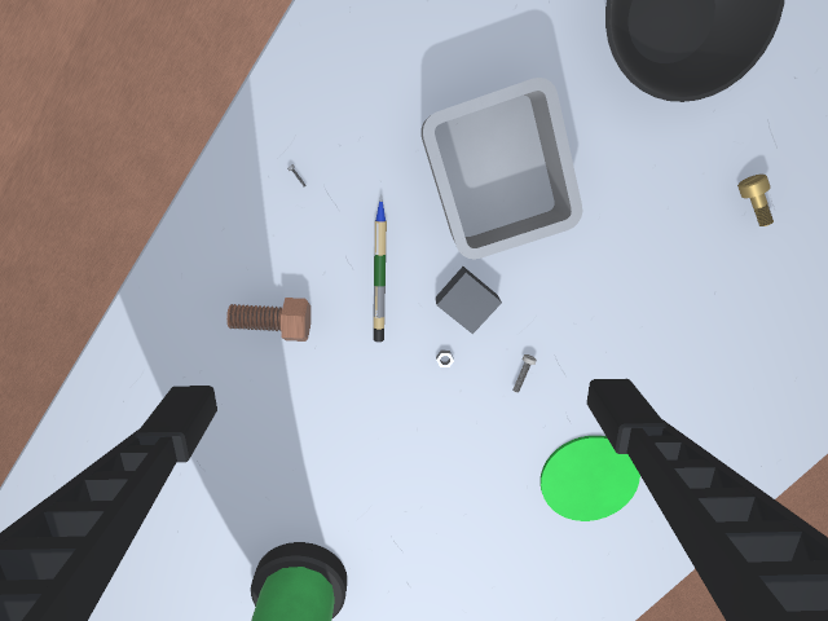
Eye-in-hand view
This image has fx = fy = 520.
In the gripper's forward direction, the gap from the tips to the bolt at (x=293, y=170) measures 0.298 meters.
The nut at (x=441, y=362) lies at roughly 0.436 meters from the camera.
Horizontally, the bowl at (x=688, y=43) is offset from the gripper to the right.
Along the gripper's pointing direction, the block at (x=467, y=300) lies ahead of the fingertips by 0.273 meters.
